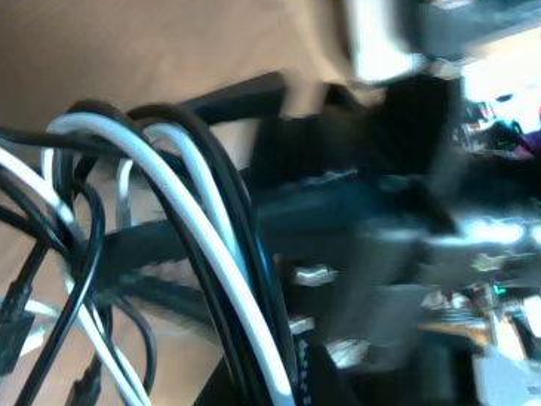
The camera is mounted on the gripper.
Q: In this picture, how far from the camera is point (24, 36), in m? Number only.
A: 0.299
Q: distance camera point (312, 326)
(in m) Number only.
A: 0.140
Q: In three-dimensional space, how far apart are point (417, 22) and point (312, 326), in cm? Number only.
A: 8.7
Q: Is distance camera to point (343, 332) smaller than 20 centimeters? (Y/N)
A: Y
